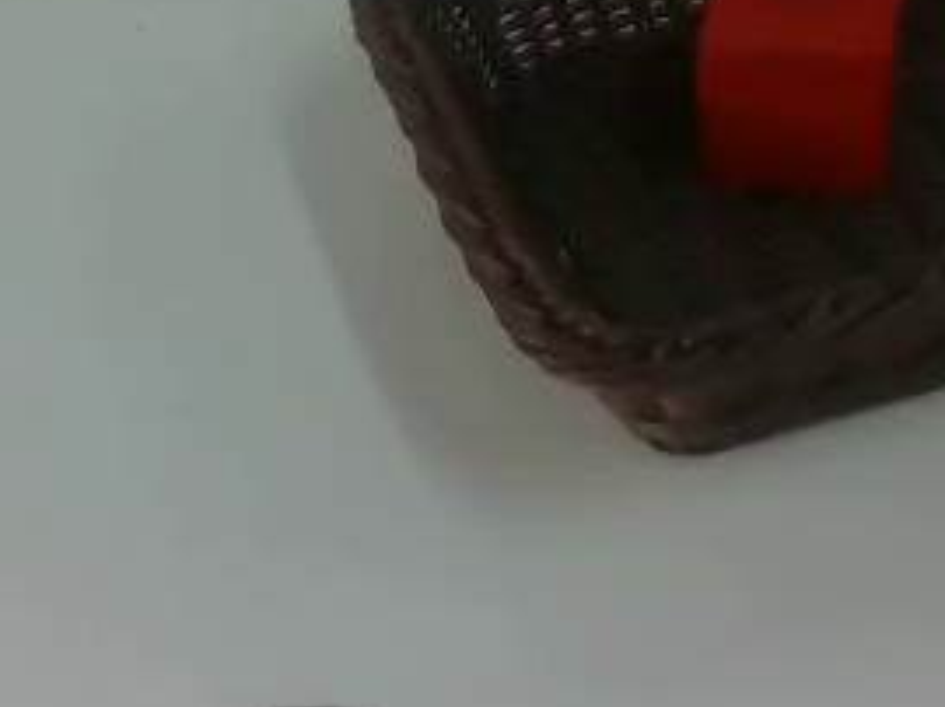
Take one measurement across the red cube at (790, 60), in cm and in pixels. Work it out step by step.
Physical size ≈ 4.9 cm
Edges: (697, 53), (892, 69)
Apparent size = √((892 − 697)² + (69 − 53)²) = 196 px
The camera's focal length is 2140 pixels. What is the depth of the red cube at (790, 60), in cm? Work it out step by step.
Depth = focal length × physical size / apparent size = 2140 × 4.9 / 196 = 53.5 cm
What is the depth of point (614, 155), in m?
0.613
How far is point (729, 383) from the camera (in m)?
0.496
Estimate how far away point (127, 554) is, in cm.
56.3
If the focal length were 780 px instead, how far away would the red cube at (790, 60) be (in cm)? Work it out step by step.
Depth = focal length × physical size / apparent size = 780 × 4.9 / 196 = 19.5 cm
